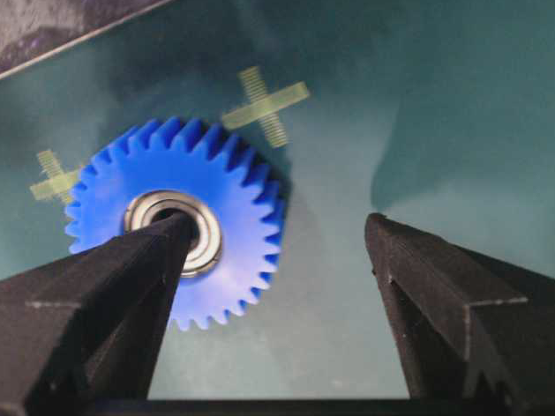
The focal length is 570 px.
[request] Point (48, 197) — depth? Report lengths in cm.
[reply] 19.1 centimeters.
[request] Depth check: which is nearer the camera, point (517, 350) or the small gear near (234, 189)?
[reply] Point (517, 350).
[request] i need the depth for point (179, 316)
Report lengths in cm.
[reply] 18.1 centimeters.
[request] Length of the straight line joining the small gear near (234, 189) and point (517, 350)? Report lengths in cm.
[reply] 9.9 centimeters.
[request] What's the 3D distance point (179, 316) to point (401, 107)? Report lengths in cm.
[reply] 9.3 centimeters.
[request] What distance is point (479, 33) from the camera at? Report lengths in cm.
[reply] 15.6 centimeters.
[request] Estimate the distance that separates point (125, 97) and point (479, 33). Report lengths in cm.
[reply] 10.4 centimeters.
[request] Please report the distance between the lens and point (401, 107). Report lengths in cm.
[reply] 16.6 centimeters.
